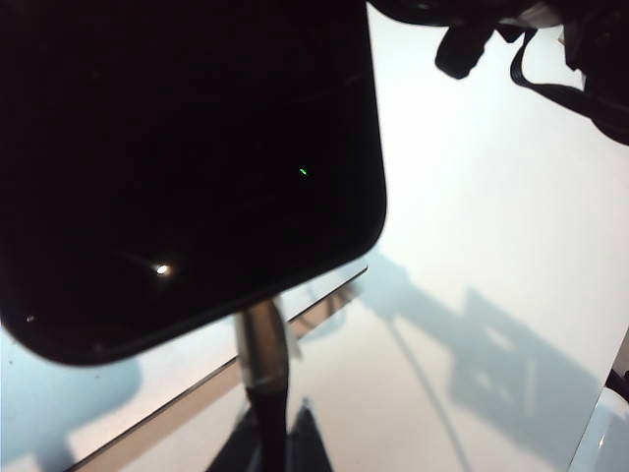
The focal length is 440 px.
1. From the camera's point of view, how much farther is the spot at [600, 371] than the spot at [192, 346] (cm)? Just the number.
16.4
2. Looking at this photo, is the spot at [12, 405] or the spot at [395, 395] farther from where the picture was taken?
spot at [395, 395]
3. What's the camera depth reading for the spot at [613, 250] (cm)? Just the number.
52.5
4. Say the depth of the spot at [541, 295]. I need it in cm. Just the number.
41.0
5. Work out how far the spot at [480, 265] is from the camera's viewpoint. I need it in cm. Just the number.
39.4
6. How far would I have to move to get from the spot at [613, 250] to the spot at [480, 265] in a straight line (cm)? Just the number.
24.2
